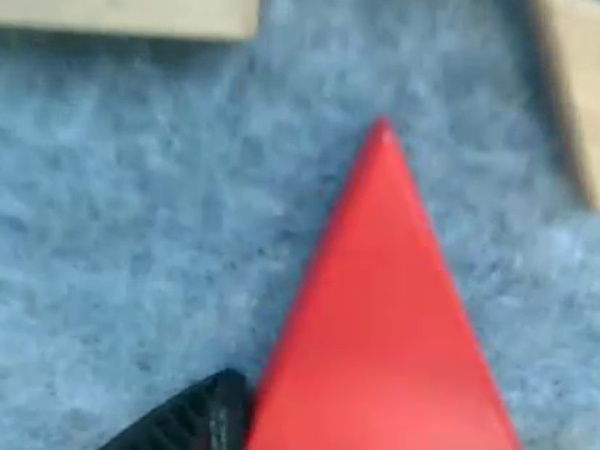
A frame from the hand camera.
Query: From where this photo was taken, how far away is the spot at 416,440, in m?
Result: 0.105
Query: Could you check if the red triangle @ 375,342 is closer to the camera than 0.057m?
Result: No.
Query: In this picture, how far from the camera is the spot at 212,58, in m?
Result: 0.087
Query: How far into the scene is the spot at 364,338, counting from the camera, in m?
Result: 0.097
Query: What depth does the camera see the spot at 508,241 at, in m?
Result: 0.100
